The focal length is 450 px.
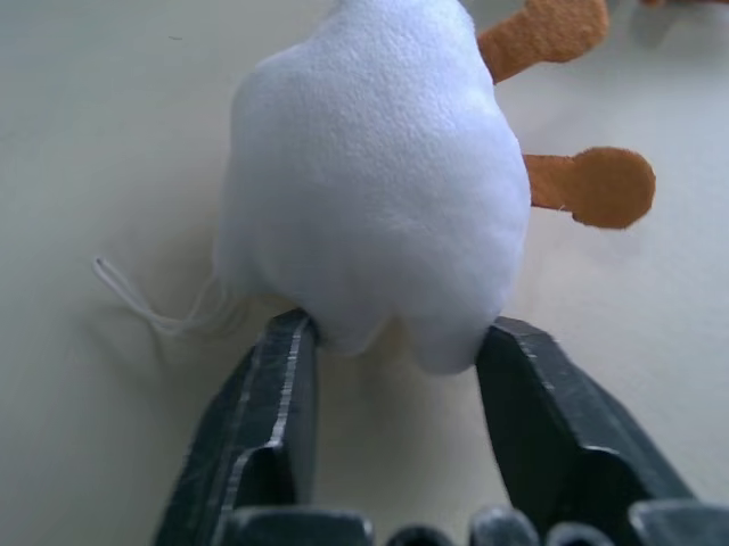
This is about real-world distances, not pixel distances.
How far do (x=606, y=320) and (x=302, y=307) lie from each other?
0.269 ft

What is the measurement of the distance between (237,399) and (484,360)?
47 mm

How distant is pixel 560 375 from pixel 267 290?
2.27 inches

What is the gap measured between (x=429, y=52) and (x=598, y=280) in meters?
0.078

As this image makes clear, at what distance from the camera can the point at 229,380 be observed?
0.070 meters

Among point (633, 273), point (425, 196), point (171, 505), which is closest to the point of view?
point (171, 505)

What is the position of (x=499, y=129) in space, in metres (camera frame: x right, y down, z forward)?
(0.026, -0.027, 0.084)

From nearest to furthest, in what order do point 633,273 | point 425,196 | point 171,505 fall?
1. point 171,505
2. point 425,196
3. point 633,273

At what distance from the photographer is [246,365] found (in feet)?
0.238

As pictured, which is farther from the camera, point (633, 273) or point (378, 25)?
point (633, 273)

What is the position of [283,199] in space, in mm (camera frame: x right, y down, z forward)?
(-14, -13, 82)

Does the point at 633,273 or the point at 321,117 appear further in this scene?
the point at 633,273

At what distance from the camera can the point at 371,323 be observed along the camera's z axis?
0.089m

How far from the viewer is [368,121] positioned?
7.9 cm

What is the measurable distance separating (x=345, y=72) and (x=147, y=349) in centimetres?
8.9

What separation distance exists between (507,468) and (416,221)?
45 mm

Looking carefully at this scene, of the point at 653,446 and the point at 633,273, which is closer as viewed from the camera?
the point at 653,446

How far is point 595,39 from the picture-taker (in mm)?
108

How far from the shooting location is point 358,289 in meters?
0.085

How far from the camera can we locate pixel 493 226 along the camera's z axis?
0.082 m

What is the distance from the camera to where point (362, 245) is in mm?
81

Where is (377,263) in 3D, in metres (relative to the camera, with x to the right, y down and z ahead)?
(0.003, -0.002, 0.082)

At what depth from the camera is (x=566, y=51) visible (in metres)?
0.109
